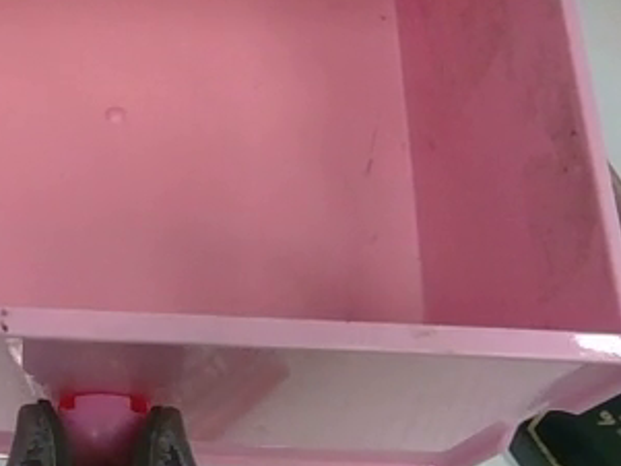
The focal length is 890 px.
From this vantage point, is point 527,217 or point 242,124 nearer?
point 527,217

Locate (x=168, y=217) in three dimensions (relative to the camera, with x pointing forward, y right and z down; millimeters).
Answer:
(191, -31, -3)

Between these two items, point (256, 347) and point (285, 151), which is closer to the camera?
point (256, 347)

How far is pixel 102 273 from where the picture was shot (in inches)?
7.15

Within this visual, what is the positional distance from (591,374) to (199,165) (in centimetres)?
9.7

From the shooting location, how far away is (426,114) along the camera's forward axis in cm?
20.6

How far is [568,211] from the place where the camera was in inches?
5.95

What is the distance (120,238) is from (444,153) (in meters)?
0.07

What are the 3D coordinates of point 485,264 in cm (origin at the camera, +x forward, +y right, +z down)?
(17.3, 3.1, 0.6)

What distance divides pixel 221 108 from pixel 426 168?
4.7cm

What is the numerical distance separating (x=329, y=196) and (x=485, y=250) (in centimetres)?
4.1

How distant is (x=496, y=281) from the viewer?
0.17 m

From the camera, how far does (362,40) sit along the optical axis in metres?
0.22

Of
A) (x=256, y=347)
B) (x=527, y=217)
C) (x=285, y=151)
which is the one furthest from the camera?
(x=285, y=151)

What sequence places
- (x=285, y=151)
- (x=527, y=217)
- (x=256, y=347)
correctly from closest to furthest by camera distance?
(x=256, y=347), (x=527, y=217), (x=285, y=151)

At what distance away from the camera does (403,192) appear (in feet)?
0.68

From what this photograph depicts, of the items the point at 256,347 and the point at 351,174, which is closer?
the point at 256,347

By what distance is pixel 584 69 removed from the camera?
0.512 feet

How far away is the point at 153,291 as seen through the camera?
7.19 inches

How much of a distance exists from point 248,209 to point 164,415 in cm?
7.3

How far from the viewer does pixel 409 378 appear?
0.432 feet

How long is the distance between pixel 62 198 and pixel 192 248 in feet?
0.10

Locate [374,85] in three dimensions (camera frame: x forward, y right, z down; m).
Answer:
(0.217, 0.013, -0.034)
